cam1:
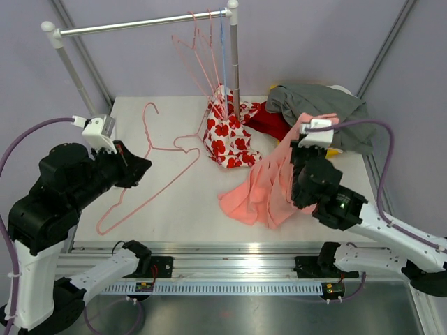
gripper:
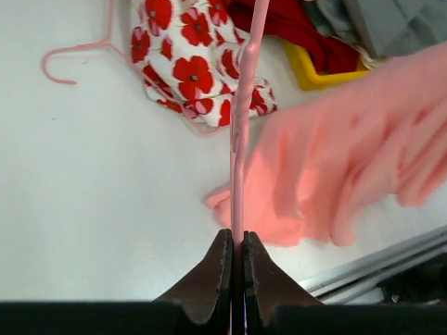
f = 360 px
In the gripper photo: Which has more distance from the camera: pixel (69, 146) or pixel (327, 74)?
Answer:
pixel (327, 74)
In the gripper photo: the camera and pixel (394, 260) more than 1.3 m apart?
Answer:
No
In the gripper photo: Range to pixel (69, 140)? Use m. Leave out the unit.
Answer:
0.542
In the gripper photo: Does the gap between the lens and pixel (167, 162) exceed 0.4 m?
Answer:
Yes
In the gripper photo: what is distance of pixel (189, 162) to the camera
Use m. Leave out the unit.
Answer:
0.590
